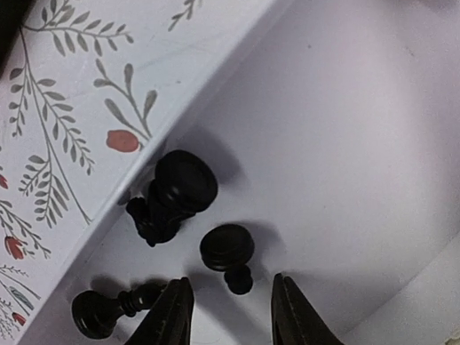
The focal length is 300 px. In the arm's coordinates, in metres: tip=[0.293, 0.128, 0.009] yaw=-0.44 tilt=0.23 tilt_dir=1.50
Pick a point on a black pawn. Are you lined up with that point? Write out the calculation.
Black pawn: pixel (227, 246)
Spot straight below the gripper: (230, 290)
Error right in the picture: about -0.001 m
Error up in the picture: about 0.021 m
Picture right, in the arm's axes = (cos(yaw), sin(yaw)) = (cos(-0.44), sin(-0.44)) = (0.905, -0.426)
Picture up, in the arm's axes = (-sin(yaw), cos(yaw)) = (0.426, 0.905)
Move = error right * picture right + error up * picture up = -0.001 * (0.905, -0.426) + 0.021 * (0.426, 0.905) = (0.008, 0.019) m
Goal = tip + move = (0.293, 0.128) + (0.008, 0.019) = (0.301, 0.147) m
Distance to move = sqrt(0.008^2 + 0.019^2) = 0.021 m
Lined up (within 0.02 m)? 0.021 >= 0.02, so no
